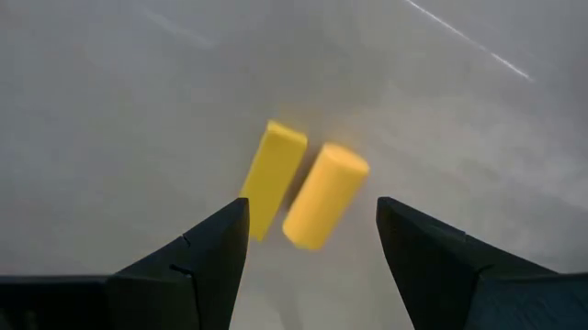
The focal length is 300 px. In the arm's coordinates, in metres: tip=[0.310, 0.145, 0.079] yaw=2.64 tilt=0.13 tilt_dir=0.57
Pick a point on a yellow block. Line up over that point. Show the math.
Yellow block: pixel (340, 170)
Where the gripper would land: (317, 129)
Offset right in the picture ≈ 0.012 m
Offset up in the picture ≈ -0.013 m
Picture right, in the arm's axes = (cos(yaw), sin(yaw)) = (cos(2.64), sin(2.64)) = (-0.877, 0.481)
Picture up, in the arm's axes = (-sin(yaw), cos(yaw)) = (-0.481, -0.877)
Move = offset right × picture right + offset up × picture up = 0.012 × (-0.877, 0.481) + (-0.013) × (-0.481, -0.877) = (-0.004, 0.017) m
New position = tip + move = (0.310, 0.145) + (-0.004, 0.017) = (0.306, 0.162) m
Length of the move = √((-0.004)² + 0.017²) = 0.017 m
Lined up before moving (within 0.02 m)? 0.017 < 0.02, so yes
